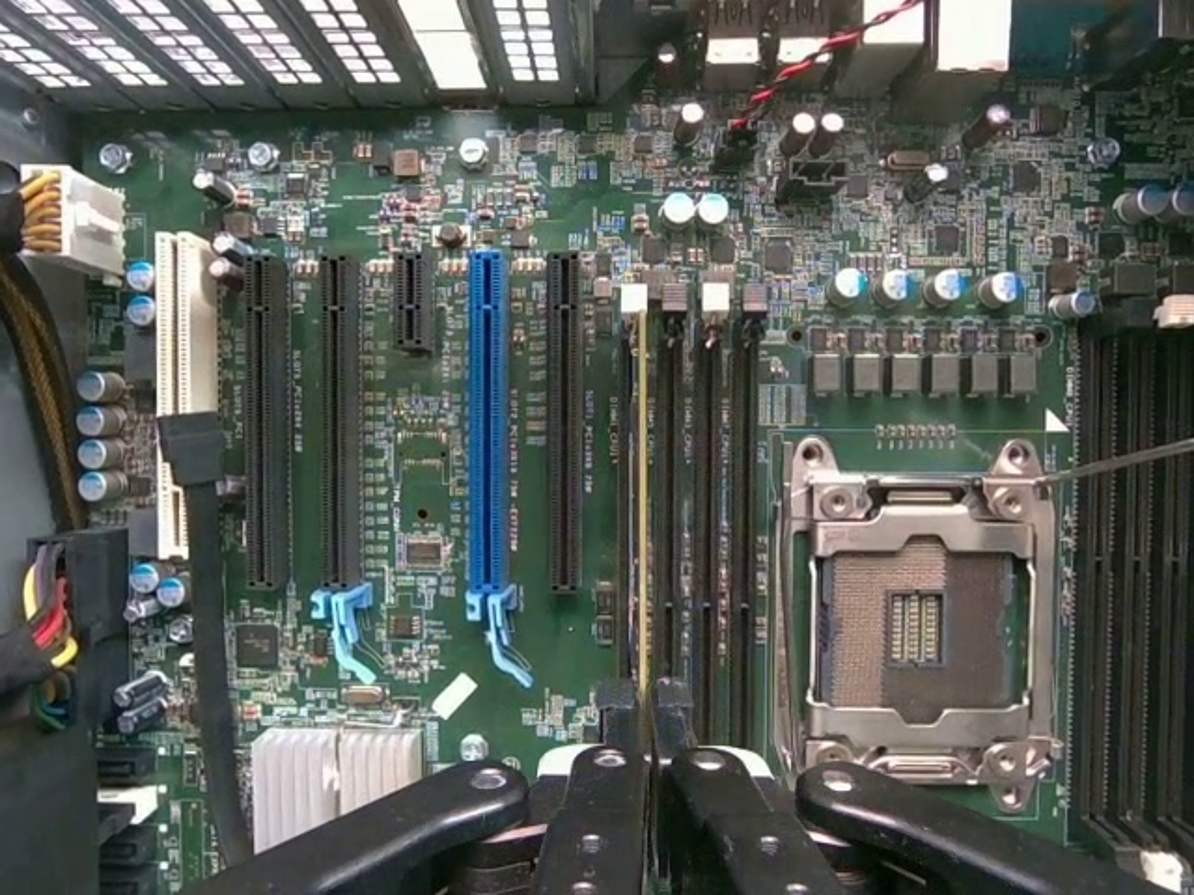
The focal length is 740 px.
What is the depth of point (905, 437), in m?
0.200
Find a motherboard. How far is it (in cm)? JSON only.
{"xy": [603, 392], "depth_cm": 20.2}
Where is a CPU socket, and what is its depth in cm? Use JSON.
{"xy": [926, 578], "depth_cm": 19.8}
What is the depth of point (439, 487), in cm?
20.4
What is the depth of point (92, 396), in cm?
19.7
